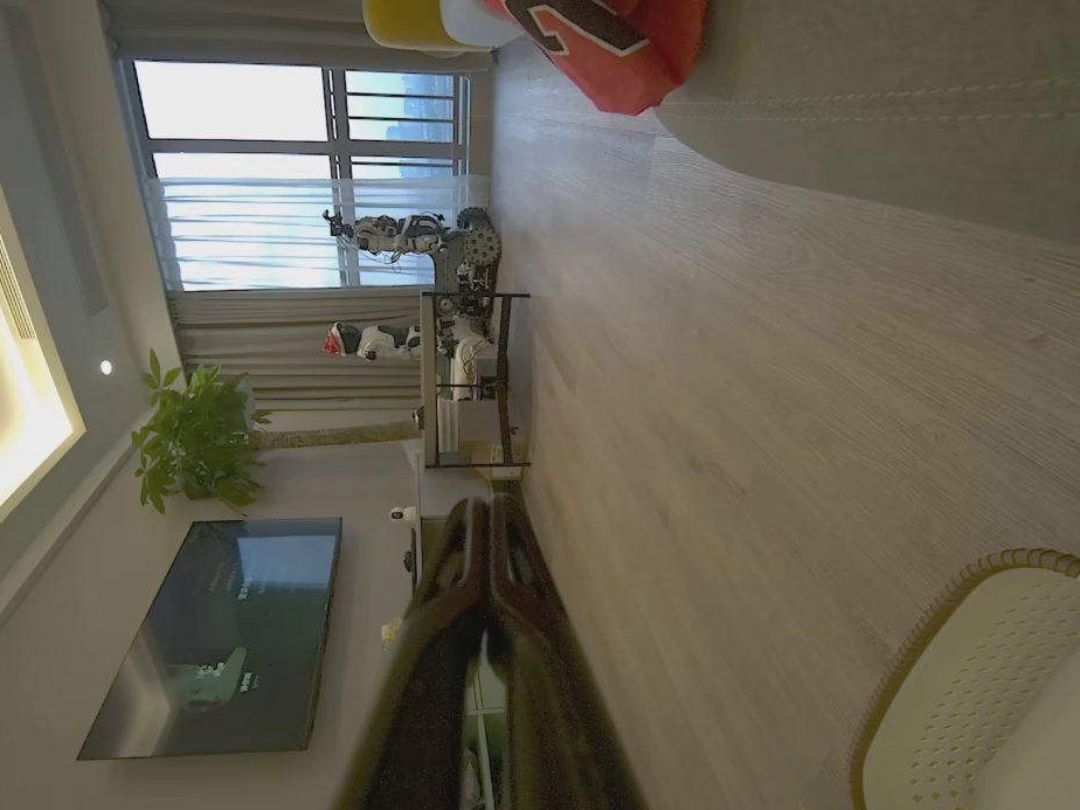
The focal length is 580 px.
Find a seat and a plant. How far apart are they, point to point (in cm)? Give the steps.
Seat: at (1047, 728), depth ≈ 38.5 cm
Plant: at (200, 442), depth ≈ 344.5 cm
Gap across the image ≈ 206.9 cm
Depth gap = 344.5 − 38.5 = 306.0 cm
Straight-line distance = √(gap across the image² + depth gap²) = √(206.9² + 306.0²) = 369.4 cm
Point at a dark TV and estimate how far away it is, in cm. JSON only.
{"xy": [210, 693], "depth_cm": 224.6}
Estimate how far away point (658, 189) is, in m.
1.144
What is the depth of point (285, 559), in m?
2.794
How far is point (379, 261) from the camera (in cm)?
380.7
